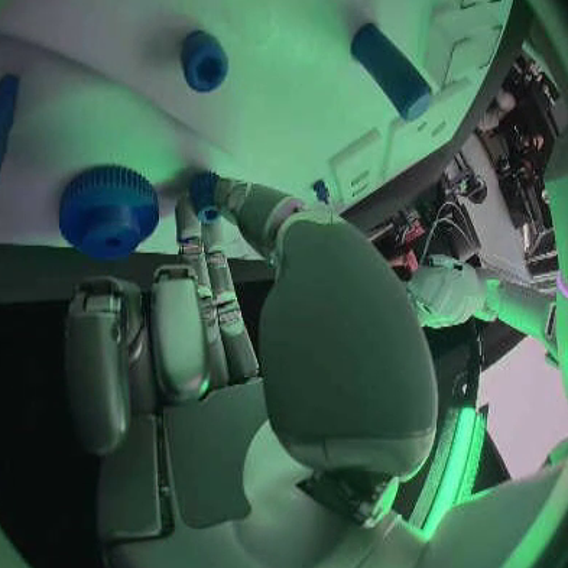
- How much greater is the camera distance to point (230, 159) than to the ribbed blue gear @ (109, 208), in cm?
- 3.5 centimeters.
